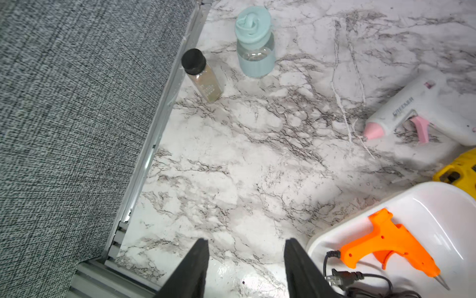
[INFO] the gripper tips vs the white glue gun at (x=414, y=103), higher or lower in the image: lower
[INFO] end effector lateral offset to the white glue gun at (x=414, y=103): 29 centimeters right
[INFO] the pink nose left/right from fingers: 22 centimeters right
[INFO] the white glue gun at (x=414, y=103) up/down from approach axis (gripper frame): 3 centimeters up
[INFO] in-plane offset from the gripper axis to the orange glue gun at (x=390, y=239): 22 centimeters right, 14 centimeters down
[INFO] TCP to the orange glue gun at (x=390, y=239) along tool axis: 11 centimeters
